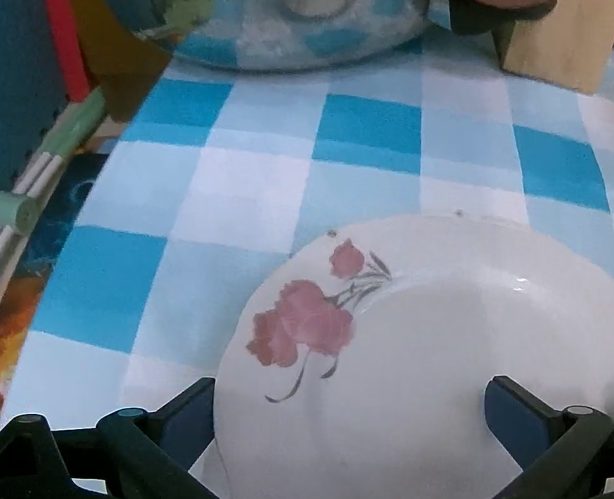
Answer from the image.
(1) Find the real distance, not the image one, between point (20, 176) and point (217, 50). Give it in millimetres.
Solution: about 524 millimetres
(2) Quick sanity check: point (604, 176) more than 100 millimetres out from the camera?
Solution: yep
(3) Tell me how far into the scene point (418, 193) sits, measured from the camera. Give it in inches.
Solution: about 8.6 inches
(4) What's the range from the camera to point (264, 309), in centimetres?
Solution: about 16.2 centimetres
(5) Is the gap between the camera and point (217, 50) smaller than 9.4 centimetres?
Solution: nope
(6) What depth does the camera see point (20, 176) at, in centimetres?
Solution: about 60.0 centimetres
